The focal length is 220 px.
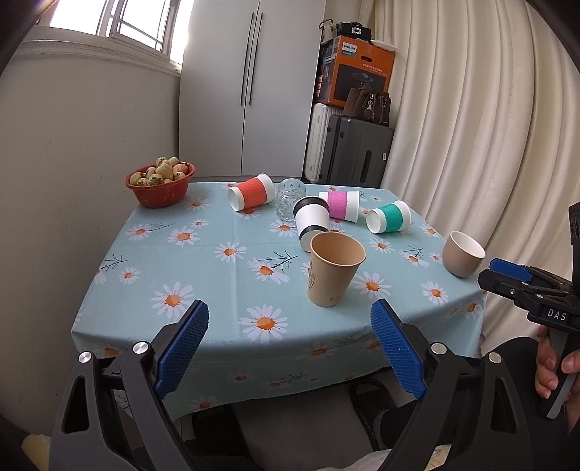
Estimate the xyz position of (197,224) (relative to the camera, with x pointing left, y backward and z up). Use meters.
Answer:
(0.192, -0.429, 0.038)

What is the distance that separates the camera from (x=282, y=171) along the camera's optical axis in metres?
1.767

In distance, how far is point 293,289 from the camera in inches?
12.71

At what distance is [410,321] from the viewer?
30.1 cm

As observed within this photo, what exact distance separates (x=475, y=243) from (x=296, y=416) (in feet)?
2.062

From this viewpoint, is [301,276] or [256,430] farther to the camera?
[256,430]

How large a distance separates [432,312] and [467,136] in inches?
37.66

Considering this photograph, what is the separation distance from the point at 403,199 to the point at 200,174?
1490mm

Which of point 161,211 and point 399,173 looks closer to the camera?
point 161,211

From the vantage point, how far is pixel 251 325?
262 mm

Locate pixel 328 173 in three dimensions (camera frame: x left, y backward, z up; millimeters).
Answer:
(-252, -1451, 471)

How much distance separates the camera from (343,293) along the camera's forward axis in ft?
0.962

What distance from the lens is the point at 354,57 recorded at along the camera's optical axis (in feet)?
3.440

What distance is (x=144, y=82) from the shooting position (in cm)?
70.4

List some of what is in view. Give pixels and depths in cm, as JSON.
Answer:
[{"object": "cabinet doors", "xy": [250, 83], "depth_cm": 128.9}, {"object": "paper cup", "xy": [335, 268], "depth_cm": 24.9}, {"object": "tablecloth", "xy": [217, 261], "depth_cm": 35.0}]

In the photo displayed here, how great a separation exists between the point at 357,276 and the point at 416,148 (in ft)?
3.764

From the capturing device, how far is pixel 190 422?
40.2 centimetres

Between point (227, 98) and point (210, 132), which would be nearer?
point (227, 98)
